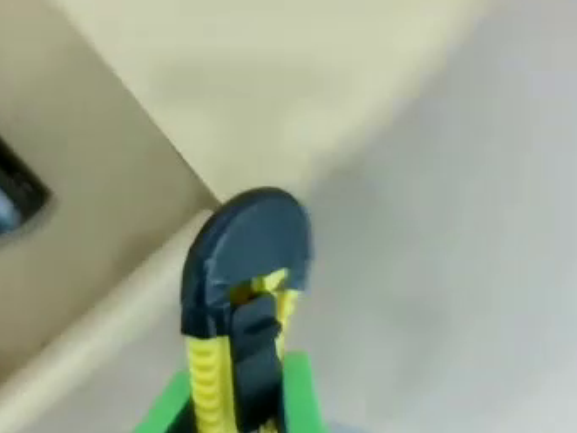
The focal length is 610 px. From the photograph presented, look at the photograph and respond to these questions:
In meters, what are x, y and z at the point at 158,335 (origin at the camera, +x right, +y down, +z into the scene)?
(-0.075, 0.069, 0.344)

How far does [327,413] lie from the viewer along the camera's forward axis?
1.256 ft

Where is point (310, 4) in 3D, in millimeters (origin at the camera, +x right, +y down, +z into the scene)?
(10, -89, 246)

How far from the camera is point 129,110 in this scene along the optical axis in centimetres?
31.3

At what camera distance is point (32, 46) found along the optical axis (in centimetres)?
29.4

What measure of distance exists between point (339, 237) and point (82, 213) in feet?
0.48

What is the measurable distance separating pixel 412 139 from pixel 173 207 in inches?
5.65

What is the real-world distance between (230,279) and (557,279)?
348 mm

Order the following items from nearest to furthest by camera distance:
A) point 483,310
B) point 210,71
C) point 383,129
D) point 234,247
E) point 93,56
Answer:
1. point 234,247
2. point 210,71
3. point 93,56
4. point 383,129
5. point 483,310

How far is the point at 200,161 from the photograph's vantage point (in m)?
0.24

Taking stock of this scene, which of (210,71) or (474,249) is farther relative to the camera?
(474,249)

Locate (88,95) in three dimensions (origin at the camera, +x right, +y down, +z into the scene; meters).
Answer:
(-0.105, -0.064, 0.307)

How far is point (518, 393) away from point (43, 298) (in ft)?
1.09

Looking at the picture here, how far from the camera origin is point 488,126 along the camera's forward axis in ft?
1.19

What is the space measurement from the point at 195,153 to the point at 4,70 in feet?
0.44

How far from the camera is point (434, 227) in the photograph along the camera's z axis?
37.0 cm

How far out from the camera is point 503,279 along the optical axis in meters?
0.39

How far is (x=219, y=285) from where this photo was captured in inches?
4.69

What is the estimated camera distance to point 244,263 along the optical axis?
123 mm

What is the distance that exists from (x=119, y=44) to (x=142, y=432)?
16.2cm

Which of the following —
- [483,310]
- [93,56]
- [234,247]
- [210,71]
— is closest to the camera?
[234,247]

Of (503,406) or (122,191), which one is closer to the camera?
(122,191)

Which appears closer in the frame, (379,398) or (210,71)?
(210,71)
